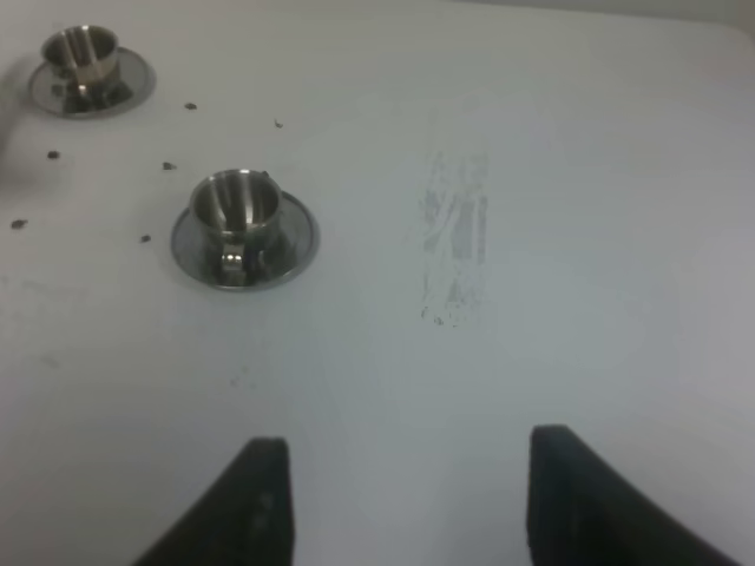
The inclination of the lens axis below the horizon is 50 deg.
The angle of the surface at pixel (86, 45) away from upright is 42 deg.
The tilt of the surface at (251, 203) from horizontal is 48 deg.
